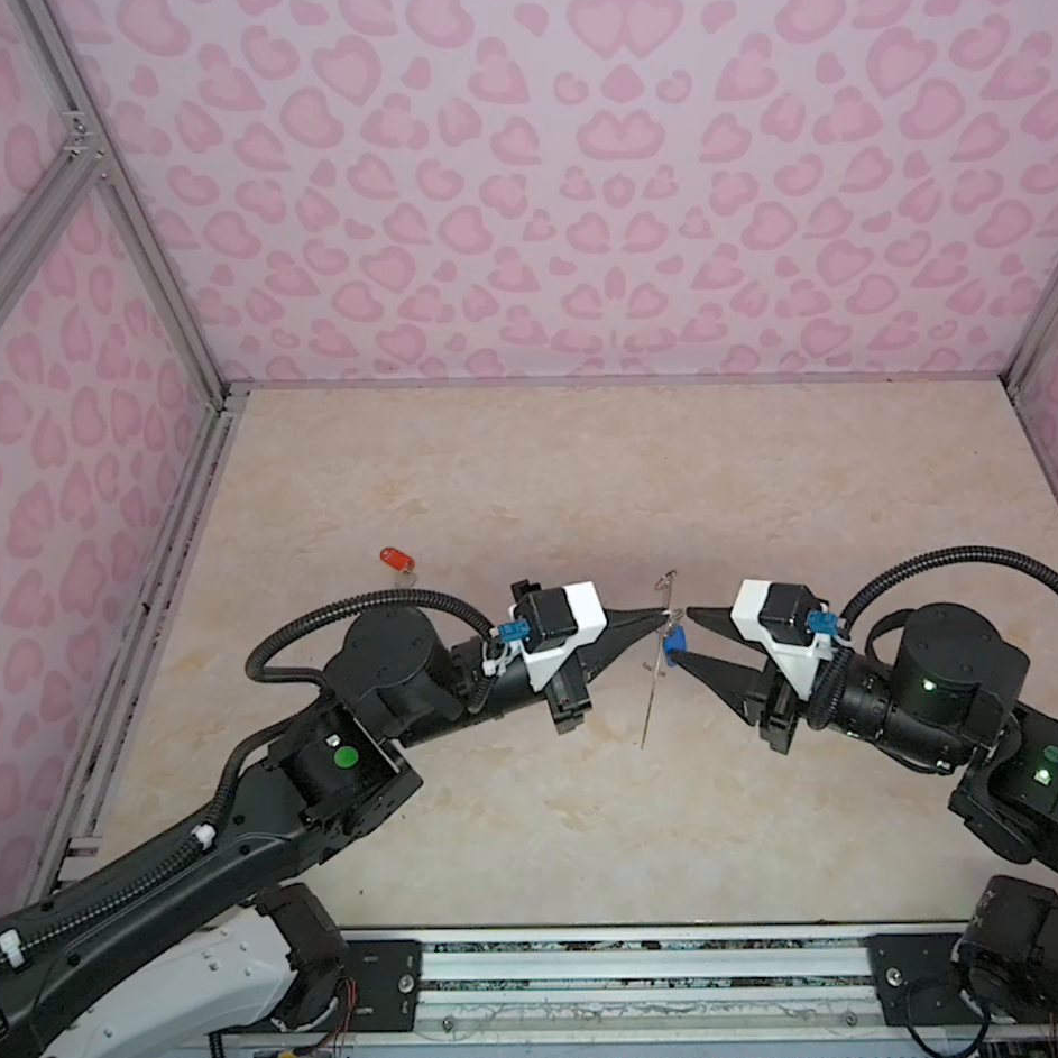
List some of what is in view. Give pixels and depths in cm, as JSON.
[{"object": "diagonal aluminium frame bar", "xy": [75, 165], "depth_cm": 90.0}, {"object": "aluminium base rail", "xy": [776, 987], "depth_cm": 76.2}]
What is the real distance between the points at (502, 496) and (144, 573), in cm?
47.1
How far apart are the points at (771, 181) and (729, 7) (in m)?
0.215
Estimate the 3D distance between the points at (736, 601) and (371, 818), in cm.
27.7
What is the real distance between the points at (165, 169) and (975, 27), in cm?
92.3
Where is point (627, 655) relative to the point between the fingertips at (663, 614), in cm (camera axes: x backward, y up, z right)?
-1.1, -3.3, -2.5
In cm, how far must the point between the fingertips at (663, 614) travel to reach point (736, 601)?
7.7
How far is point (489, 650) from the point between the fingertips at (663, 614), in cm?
15.6
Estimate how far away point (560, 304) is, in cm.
116.6
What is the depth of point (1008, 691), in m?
0.483
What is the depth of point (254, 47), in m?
0.896
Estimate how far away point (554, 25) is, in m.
0.889
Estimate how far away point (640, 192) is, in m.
1.036
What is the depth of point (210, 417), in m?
1.252
